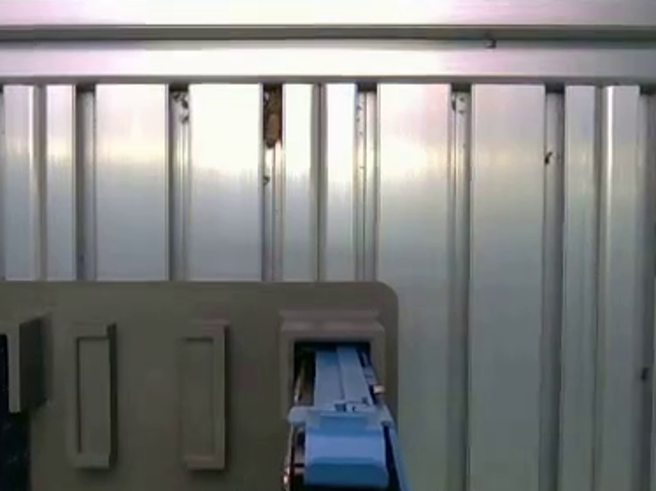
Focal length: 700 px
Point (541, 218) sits 30.0 cm from the camera.
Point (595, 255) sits 30.2 cm from the camera.
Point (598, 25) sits 29.5 cm from the camera.
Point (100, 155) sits 29.7 cm from the camera.
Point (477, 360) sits 30.0 cm from the camera.
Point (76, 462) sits 27.9 cm from the camera.
